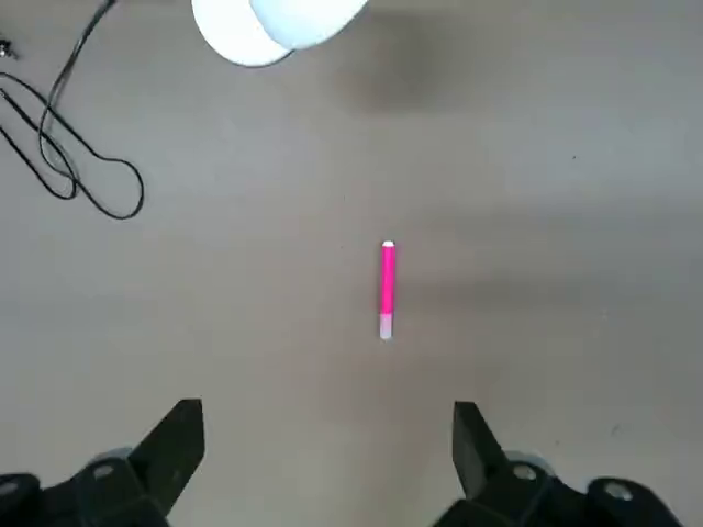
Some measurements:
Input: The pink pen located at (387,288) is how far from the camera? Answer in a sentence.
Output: The distance from the camera to the pink pen located at (387,288) is 56.9 centimetres.
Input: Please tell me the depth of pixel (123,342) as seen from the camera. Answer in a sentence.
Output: The estimated depth of pixel (123,342) from the camera is 59.4 centimetres.
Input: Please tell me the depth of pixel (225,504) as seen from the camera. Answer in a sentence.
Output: The distance from the camera to pixel (225,504) is 64.3 centimetres.
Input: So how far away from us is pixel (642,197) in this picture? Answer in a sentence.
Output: The estimated depth of pixel (642,197) from the camera is 55.4 centimetres.
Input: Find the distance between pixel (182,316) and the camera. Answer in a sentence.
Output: The estimated depth of pixel (182,316) from the camera is 58.7 centimetres.
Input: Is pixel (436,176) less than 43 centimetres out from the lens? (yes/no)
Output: no
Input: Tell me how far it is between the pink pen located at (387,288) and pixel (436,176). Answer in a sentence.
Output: The real-world distance between the pink pen located at (387,288) and pixel (436,176) is approximately 15.9 centimetres.
